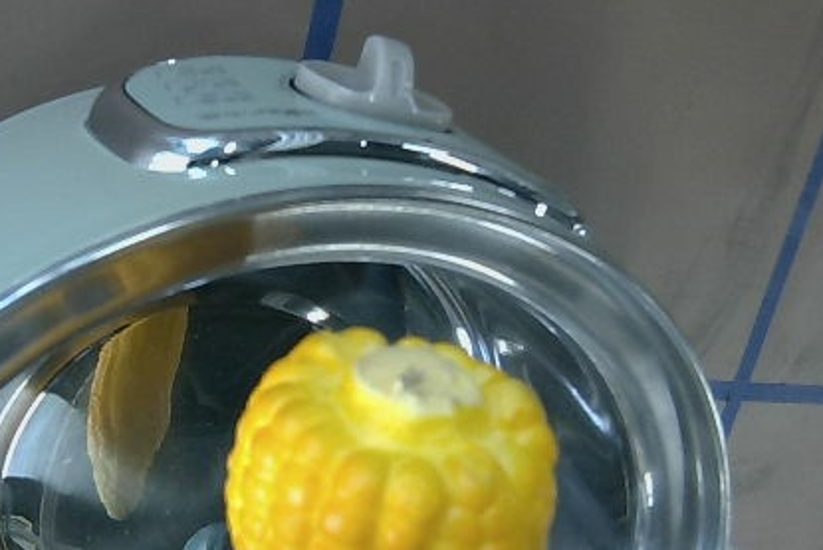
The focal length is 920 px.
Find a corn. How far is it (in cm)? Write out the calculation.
Location: (393, 493)
Opposite edges: (235, 543), (544, 543)
Size in the image = 544 - 235 = 309 px
True size ~ 4.2 cm
Distance from the camera = focal length * true size / size in the image = 920 * 4.2 / 309 = 12.5 cm
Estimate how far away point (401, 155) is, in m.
0.19
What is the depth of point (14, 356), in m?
0.16
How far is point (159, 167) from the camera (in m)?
0.18
